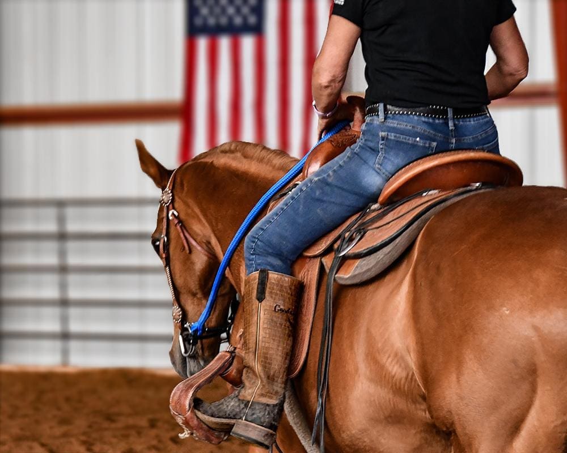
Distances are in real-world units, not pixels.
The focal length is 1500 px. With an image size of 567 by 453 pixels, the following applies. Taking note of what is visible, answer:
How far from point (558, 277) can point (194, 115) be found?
10.9 metres

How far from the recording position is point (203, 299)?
19.4 feet

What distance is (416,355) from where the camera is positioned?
11.6 feet

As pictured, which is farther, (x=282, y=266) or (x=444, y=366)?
(x=282, y=266)

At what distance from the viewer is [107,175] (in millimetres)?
15586

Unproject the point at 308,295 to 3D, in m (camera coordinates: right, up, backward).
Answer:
(0.07, -0.20, -4.46)

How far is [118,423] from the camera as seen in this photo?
9.29 metres

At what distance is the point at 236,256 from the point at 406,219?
1.39 m

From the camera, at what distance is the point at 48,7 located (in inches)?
614

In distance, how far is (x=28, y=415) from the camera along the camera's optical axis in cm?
987

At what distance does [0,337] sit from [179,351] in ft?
34.3

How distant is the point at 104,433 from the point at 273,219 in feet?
14.7

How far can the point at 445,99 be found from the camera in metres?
4.23

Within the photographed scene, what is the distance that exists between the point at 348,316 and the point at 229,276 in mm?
1396

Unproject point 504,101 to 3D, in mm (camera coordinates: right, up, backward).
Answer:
(1964, 1117, -13352)

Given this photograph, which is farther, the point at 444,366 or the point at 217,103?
the point at 217,103

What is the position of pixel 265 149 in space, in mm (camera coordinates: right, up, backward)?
(-68, 285, -5566)

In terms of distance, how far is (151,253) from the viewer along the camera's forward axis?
15422 millimetres

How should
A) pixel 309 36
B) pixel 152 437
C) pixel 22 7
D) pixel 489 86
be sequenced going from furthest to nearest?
pixel 22 7, pixel 309 36, pixel 152 437, pixel 489 86

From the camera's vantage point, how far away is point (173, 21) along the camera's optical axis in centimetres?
1511

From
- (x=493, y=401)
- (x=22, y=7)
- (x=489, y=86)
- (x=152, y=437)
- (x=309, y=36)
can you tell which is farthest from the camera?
(x=22, y=7)

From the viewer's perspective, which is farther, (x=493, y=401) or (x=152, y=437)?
(x=152, y=437)

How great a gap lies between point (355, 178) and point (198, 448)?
12.4ft
